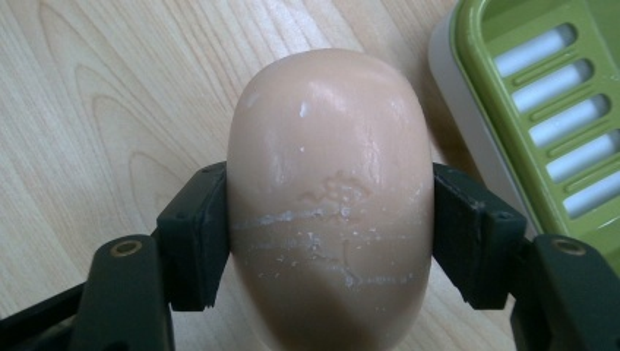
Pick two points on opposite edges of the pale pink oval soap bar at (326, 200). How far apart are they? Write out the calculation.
True span ~ 5.4 cm
Edges: (228, 200), (432, 200)
Apparent span = 432 - 228 = 204 px
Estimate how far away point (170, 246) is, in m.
0.07
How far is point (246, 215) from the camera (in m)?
0.08
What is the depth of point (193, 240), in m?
0.07
